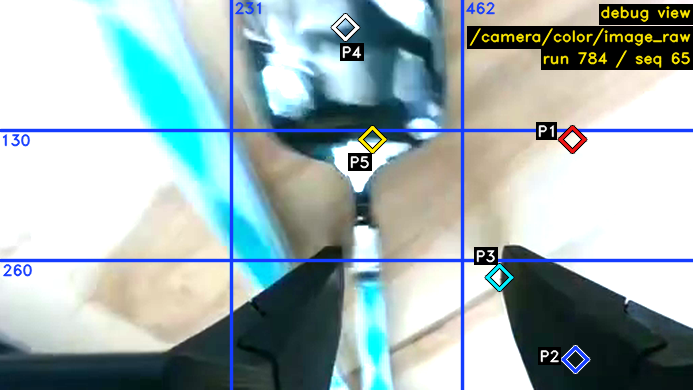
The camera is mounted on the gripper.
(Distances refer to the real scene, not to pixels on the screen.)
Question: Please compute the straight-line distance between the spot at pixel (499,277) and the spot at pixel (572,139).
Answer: 41 millimeters

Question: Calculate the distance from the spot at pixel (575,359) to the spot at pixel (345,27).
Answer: 69 millimeters

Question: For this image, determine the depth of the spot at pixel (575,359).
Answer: 71 millimeters

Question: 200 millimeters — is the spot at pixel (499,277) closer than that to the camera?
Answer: yes

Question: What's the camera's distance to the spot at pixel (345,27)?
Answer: 77 millimeters

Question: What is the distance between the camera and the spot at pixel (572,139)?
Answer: 90 millimeters

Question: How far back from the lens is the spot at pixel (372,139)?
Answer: 86 millimeters

